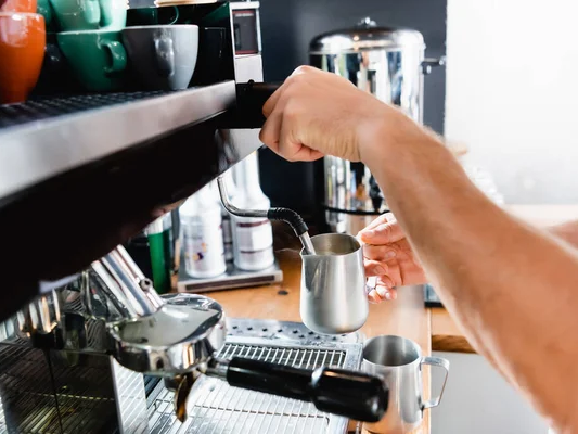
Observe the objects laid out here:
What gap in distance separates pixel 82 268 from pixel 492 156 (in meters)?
1.55

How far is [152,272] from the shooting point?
4.15 feet

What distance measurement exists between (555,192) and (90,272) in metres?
1.52

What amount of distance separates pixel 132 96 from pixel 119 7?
137mm

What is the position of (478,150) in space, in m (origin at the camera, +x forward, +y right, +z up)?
(1.70, 0.52, 0.18)

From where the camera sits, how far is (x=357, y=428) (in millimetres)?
842

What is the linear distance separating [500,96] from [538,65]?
0.12 meters

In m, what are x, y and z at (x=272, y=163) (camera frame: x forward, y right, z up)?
(1.68, -0.04, 0.15)

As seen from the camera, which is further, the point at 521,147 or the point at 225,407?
the point at 521,147

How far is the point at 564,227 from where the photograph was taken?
2.66 feet

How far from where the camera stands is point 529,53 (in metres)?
1.62

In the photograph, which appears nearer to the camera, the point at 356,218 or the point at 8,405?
the point at 8,405

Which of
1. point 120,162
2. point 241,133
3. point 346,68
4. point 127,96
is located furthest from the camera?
point 346,68

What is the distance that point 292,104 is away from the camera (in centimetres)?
57

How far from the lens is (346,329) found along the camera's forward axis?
702mm

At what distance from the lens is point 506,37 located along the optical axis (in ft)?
5.31

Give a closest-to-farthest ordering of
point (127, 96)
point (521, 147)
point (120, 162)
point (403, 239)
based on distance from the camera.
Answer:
point (120, 162) < point (127, 96) < point (403, 239) < point (521, 147)

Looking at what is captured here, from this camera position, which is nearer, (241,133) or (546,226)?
(241,133)

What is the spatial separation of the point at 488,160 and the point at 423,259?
1305mm

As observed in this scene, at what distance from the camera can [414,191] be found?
50cm

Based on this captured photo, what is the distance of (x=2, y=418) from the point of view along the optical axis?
619 millimetres

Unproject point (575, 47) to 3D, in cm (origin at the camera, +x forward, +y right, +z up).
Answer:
(160, 74, 44)

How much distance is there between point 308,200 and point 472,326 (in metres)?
1.25
